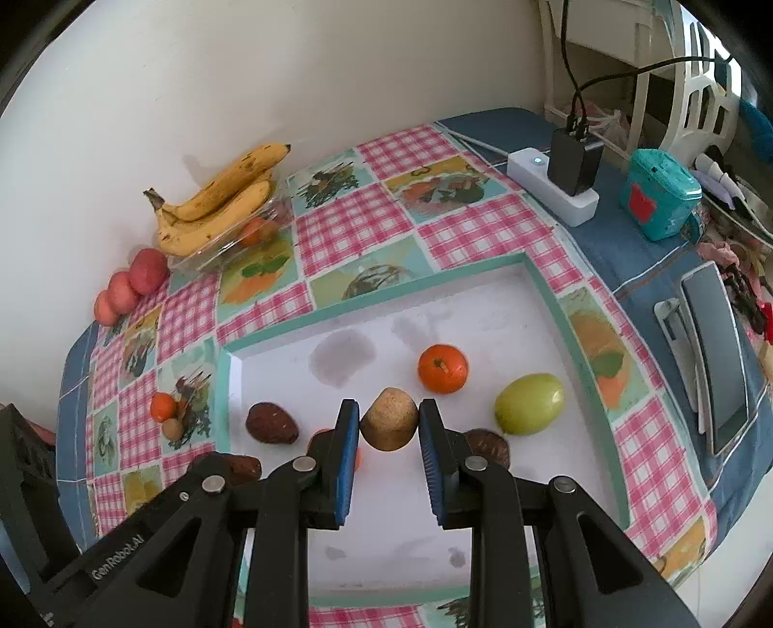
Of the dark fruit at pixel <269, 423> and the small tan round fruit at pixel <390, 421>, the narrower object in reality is the small tan round fruit.
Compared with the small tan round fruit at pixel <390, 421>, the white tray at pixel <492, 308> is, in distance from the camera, farther.
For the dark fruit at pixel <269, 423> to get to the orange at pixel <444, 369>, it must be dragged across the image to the right.
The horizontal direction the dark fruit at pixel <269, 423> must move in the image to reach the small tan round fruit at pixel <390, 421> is right.
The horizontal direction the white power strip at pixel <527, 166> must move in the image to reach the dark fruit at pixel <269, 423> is left.
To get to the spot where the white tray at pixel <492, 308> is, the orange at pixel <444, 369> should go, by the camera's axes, 5 cm to the right, 5 cm up and 4 cm forward.
